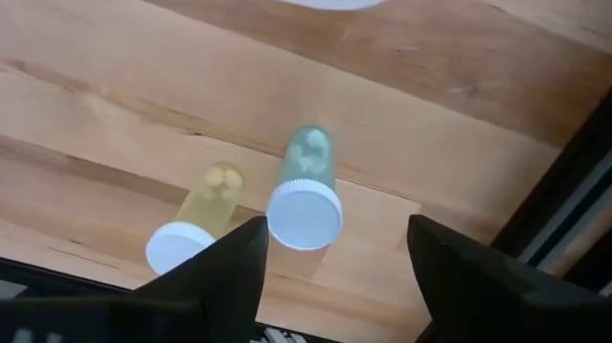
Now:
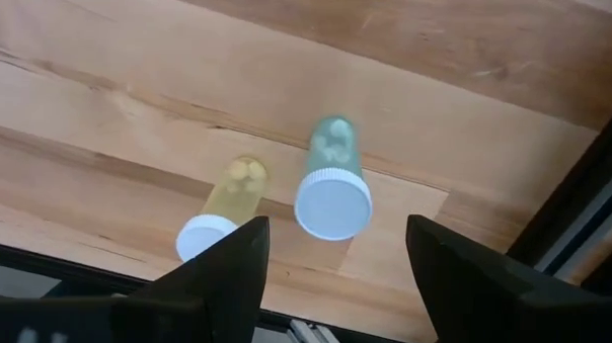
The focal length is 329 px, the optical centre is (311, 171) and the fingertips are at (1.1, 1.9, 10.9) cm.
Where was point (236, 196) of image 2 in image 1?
[211, 203]
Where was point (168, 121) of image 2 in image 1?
[144, 125]
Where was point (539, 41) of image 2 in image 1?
[508, 63]
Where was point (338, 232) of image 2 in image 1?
[309, 242]
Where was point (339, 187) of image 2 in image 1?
[310, 198]
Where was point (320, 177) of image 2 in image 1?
[292, 188]
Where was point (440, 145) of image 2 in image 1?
[413, 157]
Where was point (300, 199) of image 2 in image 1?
[272, 209]
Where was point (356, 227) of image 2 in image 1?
[327, 237]
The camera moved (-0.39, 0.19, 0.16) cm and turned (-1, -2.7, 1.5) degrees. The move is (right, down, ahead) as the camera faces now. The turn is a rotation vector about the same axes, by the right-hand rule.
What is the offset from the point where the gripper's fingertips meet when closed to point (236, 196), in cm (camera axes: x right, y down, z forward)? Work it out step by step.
Match in image 1: (211, 203)
Lens distortion: small
Corrected for the turn = (211, 203) rotated by (1, 2.7, -1.5) degrees = (229, 199)
Parallax in x = 229 − 236 = -7 px, too small to triangulate
Depth ≈ 15.0 cm
Right of the camera = (x − centre x) × depth / focal length = (236 − 311) × 15.0 / 329 = -3.4 cm
Down from the camera = (y − centre y) × depth / focal length = (196 − 171) × 15.0 / 329 = 1.1 cm
Offset = (right, down, depth) − fingertips = (-3.4, 1.1, 15.0) − (1.1, 1.9, 10.9) = (-4.5, -0.8, 4.1) cm
Is that point where the fingertips would close? no
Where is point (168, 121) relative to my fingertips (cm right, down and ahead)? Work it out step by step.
Match in image 1: (144, 125)
Lens distortion: small
Corrected for the turn = (144, 125) rotated by (1, 2.7, -1.5) degrees = (161, 124)
Parallax in x = 161 − 168 = -7 px, too small to triangulate
Depth ≈ 16.6 cm
Right of the camera = (x − centre x) × depth / focal length = (168 − 311) × 16.6 / 329 = -7.2 cm
Down from the camera = (y − centre y) × depth / focal length = (121 − 171) × 16.6 / 329 = -2.5 cm
Offset = (right, down, depth) − fingertips = (-7.2, -2.5, 16.6) − (1.1, 1.9, 10.9) = (-8.3, -4.4, 5.7) cm
Is that point where the fingertips would close? no
